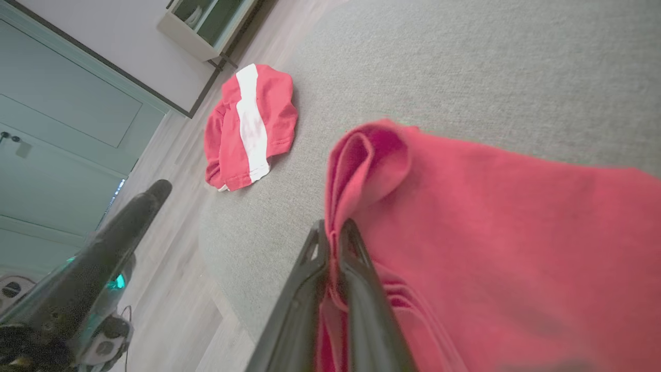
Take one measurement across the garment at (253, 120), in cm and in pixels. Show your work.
Actual size ≈ 18.4 cm
Endpoints: (225, 189), (275, 71)
Size in the image = √((275 - 225)² + (189 - 71)²) = 128 px
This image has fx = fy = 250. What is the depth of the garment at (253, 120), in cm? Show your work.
Distance = focal length · actual size / size in the image = 250 · 18.4 / 128 = 35.9 cm
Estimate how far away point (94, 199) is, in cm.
258.1
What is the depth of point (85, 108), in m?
2.275
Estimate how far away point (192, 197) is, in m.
1.488
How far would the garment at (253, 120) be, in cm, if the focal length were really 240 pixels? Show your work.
Distance = focal length · actual size / size in the image = 240 · 18.4 / 128 = 34.5 cm
